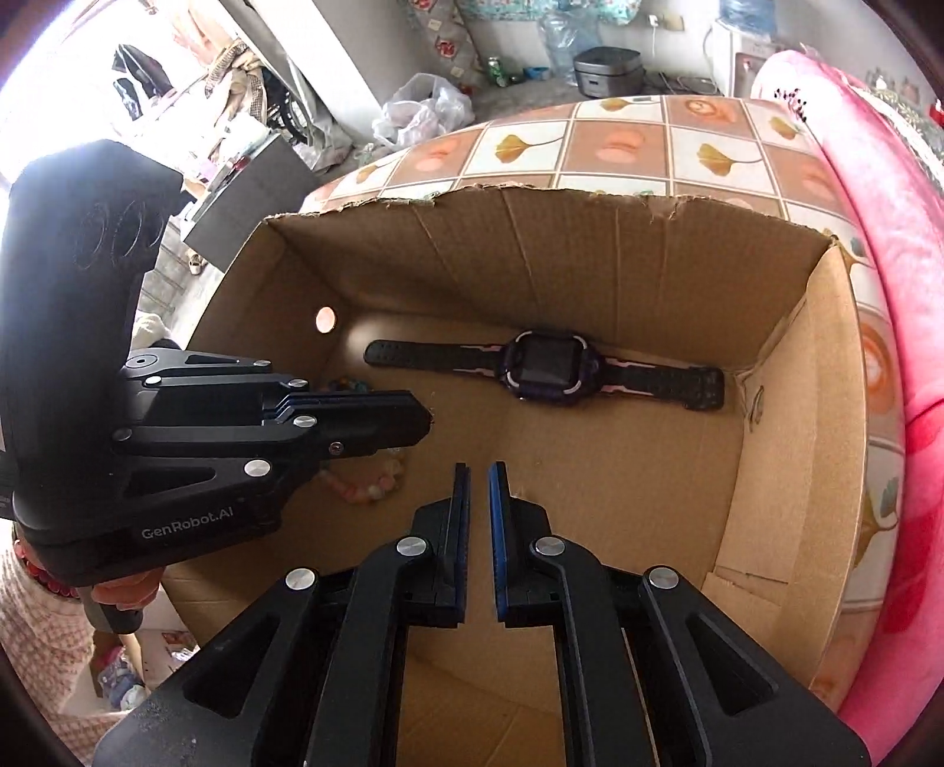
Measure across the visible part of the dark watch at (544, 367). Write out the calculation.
Real size ≈ 4.0 cm
Opposite edges: (541, 401), (549, 331)
Size in the image = √((549 - 541)² + (401 - 331)²) = 70 px
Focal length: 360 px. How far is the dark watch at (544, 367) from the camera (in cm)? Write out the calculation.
Depth = focal length · real size / size in the image = 360 · 4.0 / 70 = 20.6 cm
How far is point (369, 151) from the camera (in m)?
1.321
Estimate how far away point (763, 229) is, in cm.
8.6
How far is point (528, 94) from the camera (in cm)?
121.6
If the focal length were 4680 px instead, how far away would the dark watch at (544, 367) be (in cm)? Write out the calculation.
Depth = focal length · real size / size in the image = 4680 · 4.0 / 70 = 267.4 cm
